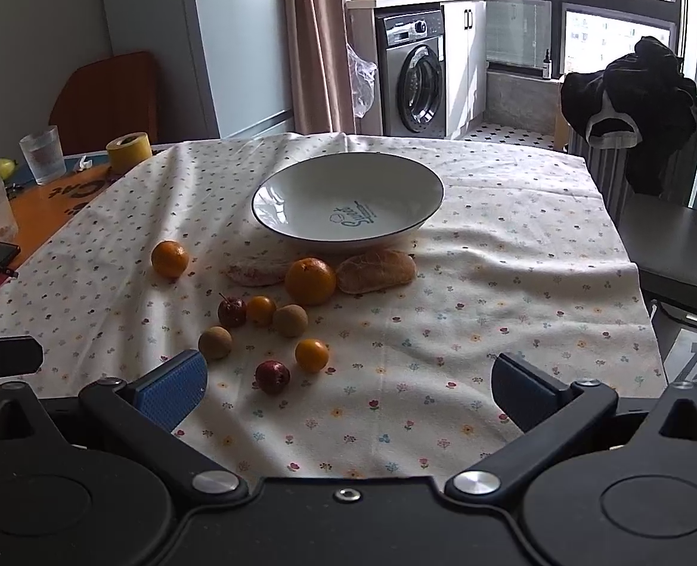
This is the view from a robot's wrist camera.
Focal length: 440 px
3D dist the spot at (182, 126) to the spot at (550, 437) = 1381 mm
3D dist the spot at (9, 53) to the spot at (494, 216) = 1473 mm
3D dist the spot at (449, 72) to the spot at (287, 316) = 2262 mm
